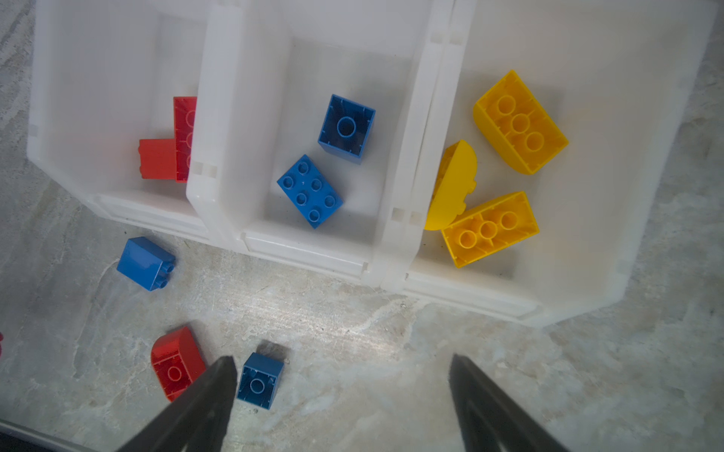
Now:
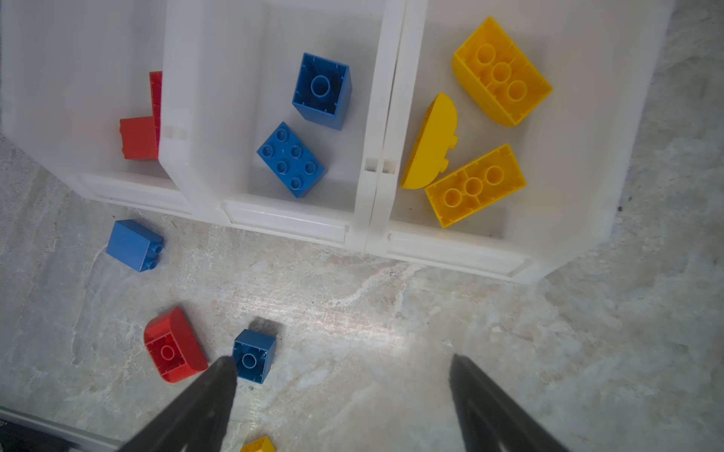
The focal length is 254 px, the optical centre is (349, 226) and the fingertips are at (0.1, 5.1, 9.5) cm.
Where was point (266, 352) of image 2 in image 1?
[274, 378]
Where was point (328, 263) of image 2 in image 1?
[340, 292]
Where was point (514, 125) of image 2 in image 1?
[530, 174]
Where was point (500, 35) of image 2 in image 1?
[521, 89]
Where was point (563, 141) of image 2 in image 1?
[579, 198]
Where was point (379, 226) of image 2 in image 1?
[398, 266]
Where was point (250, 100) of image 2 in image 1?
[273, 131]
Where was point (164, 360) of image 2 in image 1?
[171, 381]
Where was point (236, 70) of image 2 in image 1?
[264, 105]
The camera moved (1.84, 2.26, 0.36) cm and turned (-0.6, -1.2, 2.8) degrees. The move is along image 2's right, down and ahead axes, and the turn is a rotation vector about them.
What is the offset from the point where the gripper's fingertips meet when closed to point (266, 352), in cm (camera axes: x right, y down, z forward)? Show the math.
Same point in image 1: (274, 378)
Lens distortion: small, but non-square pixels can throw off triangulation
Depth by eye ≈ 22.7 cm
Right of the camera ≈ -7.4 cm
Down from the camera ≈ 10.6 cm
Offset = (right, down, depth) − fingertips = (-7.4, 10.6, 22.7) − (0.1, 5.1, 9.5) = (-7.5, 5.5, 13.2) cm
Between the fingers? no
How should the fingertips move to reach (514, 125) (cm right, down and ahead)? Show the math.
Same point in image 1: (530, 174)
Lens distortion: small, but non-square pixels can throw off triangulation
Depth by eye ≈ 18.1 cm
Right of the camera ≈ 11.9 cm
Down from the camera ≈ -6.7 cm
Offset = (right, down, depth) − fingertips = (11.9, -6.7, 18.1) − (0.1, 5.1, 9.5) = (11.8, -11.8, 8.6) cm
Between the fingers? no
